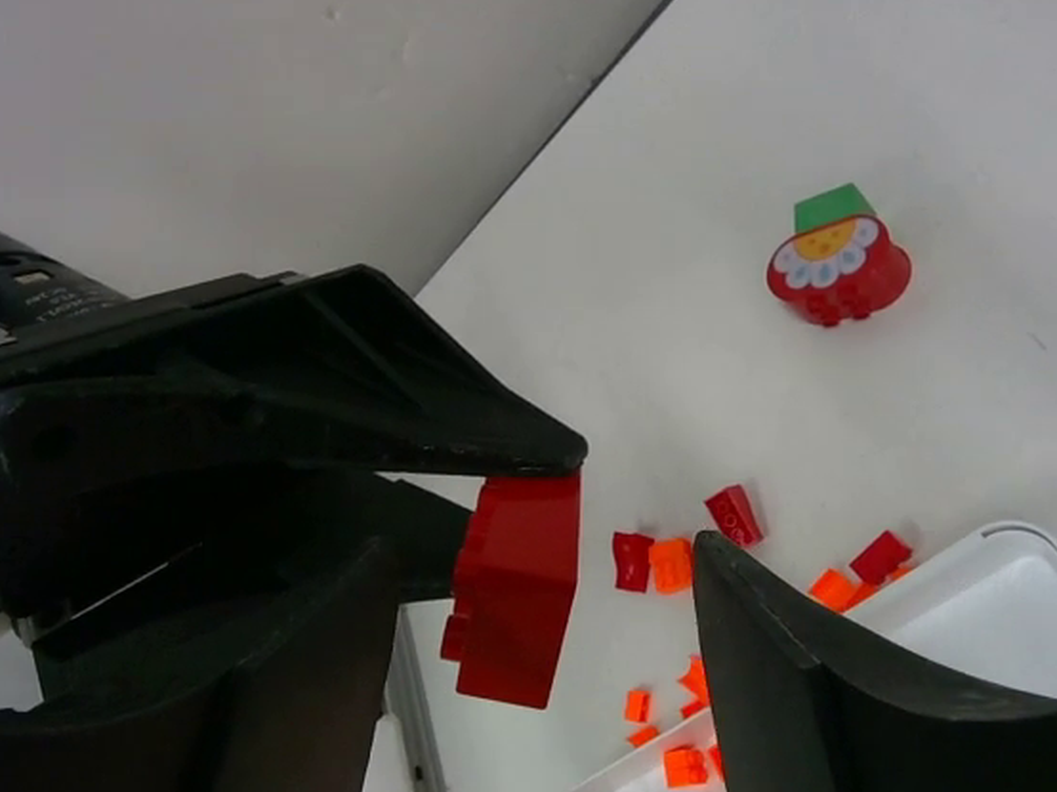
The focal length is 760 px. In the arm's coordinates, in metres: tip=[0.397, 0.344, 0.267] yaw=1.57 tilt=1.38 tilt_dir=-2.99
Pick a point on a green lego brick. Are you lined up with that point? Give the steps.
Green lego brick: pixel (838, 203)
Where the gripper would land if lowered vertically: (547, 549)
Offset right in the picture ~ 0.019 m
Offset up in the picture ~ 0.226 m
Picture right, in the arm's axes = (cos(yaw), sin(yaw)) = (cos(1.57), sin(1.57)) = (0.001, 1.000)
Picture up, in the arm's axes = (-sin(yaw), cos(yaw)) = (-1.000, 0.001)
Move = offset right * picture right + offset up * picture up = 0.019 * (0.001, 1.000) + 0.226 * (-1.000, 0.001) = (-0.226, 0.019) m
Goal = tip + move = (0.397, 0.344) + (-0.226, 0.019) = (0.171, 0.363) m
Length of the move = sqrt((-0.226)**2 + 0.019**2) = 0.227 m
Lined up (within 0.02 m)? 0.227 >= 0.02, so no
